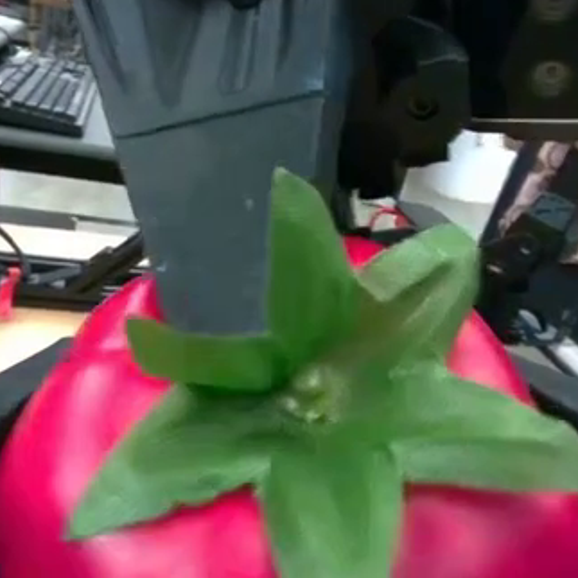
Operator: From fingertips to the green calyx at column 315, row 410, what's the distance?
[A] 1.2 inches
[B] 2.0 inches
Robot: [B] 2.0 inches
